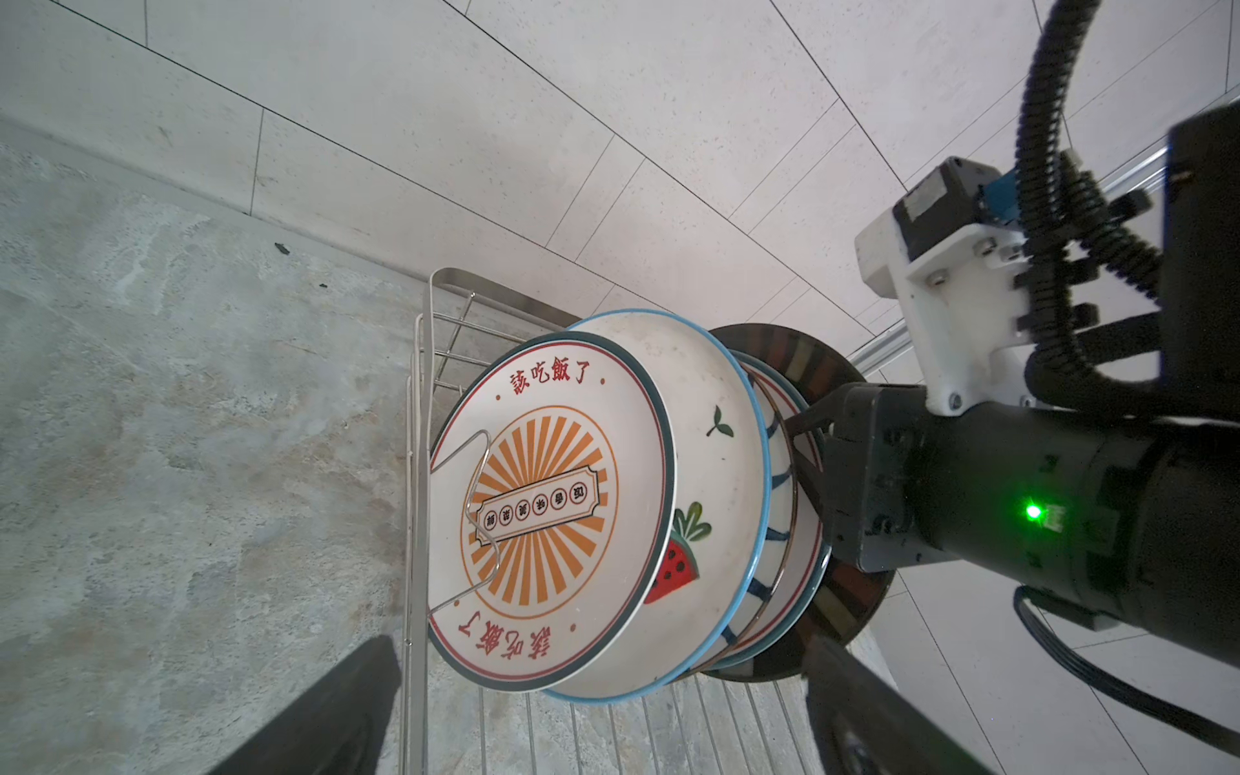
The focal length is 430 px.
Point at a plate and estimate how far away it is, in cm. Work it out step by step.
Position in the image: (575, 496)
Endpoints: (551, 334), (551, 684)
Apparent span = 684 - 334 = 350 px
Physical span ≈ 17.7 cm
Depth = focal length * physical span / apparent span = 430 * 17.7 / 350 = 21.7 cm
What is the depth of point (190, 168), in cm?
32.9
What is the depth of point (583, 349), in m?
0.257
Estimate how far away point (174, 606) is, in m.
0.205
